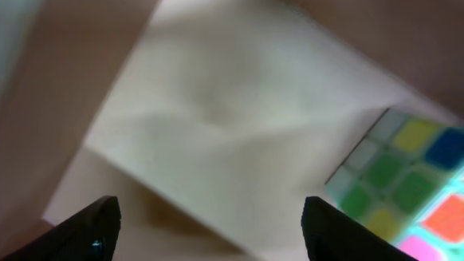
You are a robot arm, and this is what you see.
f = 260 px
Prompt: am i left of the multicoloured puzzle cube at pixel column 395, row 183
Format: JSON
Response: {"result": true}

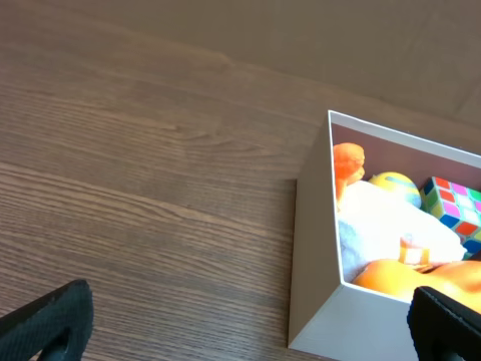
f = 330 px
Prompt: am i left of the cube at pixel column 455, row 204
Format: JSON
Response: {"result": true}

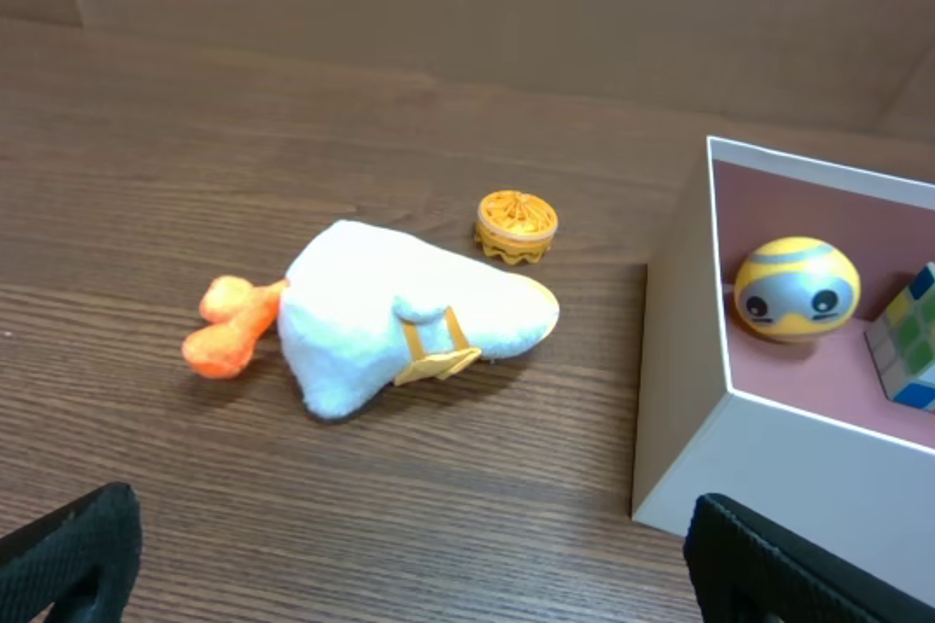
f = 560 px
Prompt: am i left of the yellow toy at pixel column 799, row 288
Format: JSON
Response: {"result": true}

